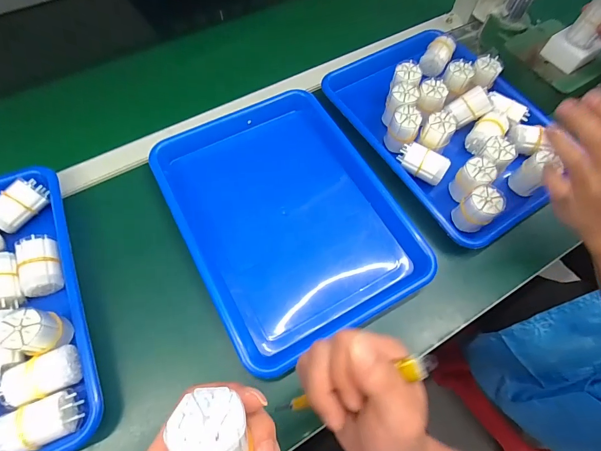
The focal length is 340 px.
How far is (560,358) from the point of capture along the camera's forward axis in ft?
1.862

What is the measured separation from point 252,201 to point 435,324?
66.2cm

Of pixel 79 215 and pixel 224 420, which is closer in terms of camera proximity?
pixel 224 420

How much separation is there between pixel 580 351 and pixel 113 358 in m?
0.674

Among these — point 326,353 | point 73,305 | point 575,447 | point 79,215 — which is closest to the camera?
point 326,353

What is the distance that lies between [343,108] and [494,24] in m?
0.321

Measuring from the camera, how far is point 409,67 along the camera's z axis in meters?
0.481

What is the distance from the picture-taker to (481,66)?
49.4cm

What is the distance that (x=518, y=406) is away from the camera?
681 mm

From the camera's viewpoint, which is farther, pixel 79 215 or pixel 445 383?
pixel 445 383

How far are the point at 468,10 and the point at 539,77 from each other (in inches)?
7.40

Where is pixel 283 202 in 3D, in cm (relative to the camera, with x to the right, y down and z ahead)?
(-2.2, -3.0, 45.4)

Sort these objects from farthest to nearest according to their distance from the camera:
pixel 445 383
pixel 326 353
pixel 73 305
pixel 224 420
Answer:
1. pixel 445 383
2. pixel 73 305
3. pixel 326 353
4. pixel 224 420

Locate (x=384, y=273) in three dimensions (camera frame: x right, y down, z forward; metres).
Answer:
(0.101, 0.058, 0.411)

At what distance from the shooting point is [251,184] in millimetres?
457

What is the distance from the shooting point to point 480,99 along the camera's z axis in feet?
1.524

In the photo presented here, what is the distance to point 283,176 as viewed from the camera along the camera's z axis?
46.3 centimetres

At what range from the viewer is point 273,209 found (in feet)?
1.474

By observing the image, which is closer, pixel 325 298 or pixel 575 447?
pixel 325 298

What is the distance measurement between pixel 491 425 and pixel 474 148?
0.857 metres

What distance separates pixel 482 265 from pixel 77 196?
0.776 metres

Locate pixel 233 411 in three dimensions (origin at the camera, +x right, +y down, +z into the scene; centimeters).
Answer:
(-3.4, 9.4, 17.4)

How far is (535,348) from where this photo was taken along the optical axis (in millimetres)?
587
